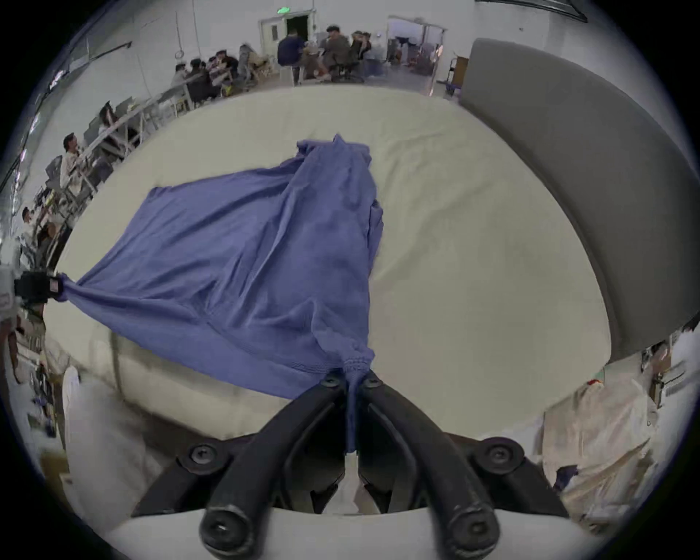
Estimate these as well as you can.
Which is the closer of the two, the surface at (241, 314) or the surface at (455, 140)?
1) the surface at (455, 140) 2) the surface at (241, 314)
=> 2)
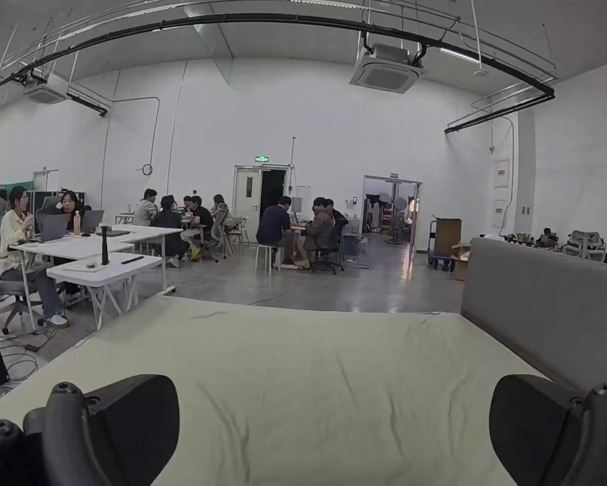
Which is the closer of the two, the surface at (421, 432) or the surface at (525, 316)?
1) the surface at (525, 316) 2) the surface at (421, 432)
=> 2)
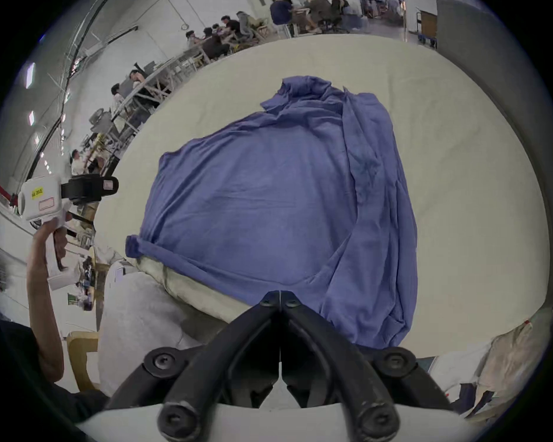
Which is the closer of the two, the surface at (396, 256) or the surface at (306, 157)?
1) the surface at (396, 256) 2) the surface at (306, 157)
=> 1)
